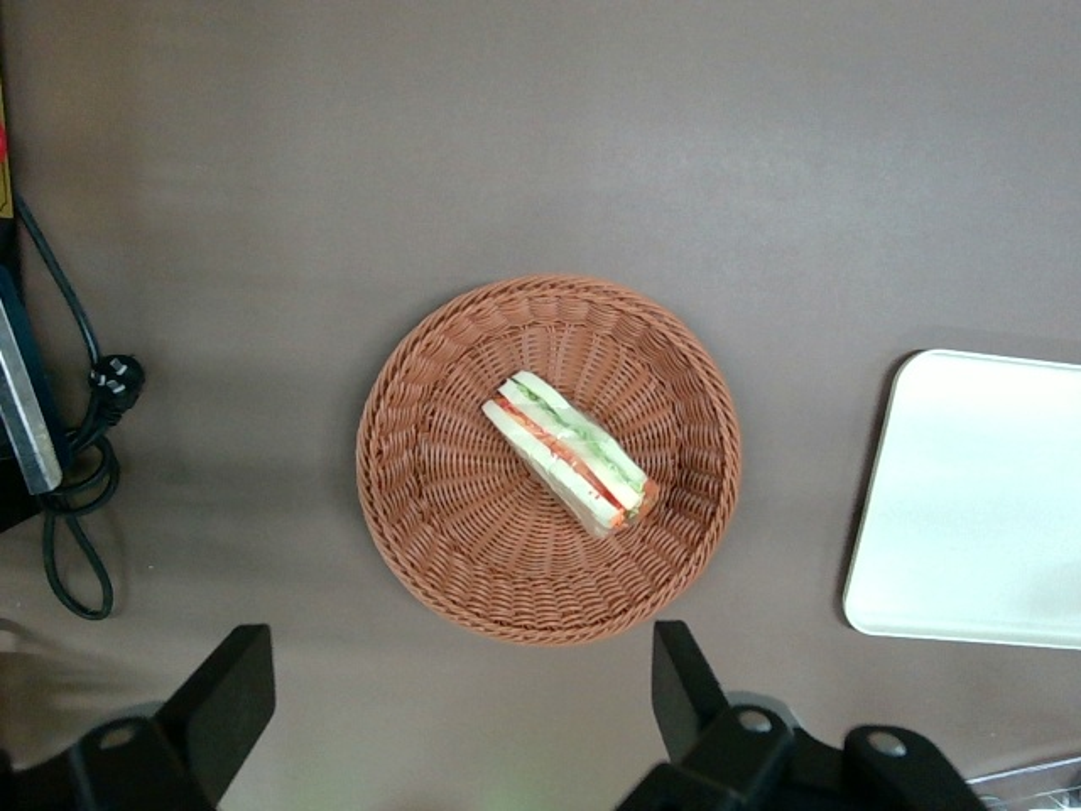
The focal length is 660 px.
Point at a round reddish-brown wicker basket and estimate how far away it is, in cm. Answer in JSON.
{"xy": [475, 536], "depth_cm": 55.1}
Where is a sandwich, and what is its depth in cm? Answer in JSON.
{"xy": [583, 465], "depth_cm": 45.2}
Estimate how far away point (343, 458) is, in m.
0.54
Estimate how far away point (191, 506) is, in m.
0.54
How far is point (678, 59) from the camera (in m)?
0.49
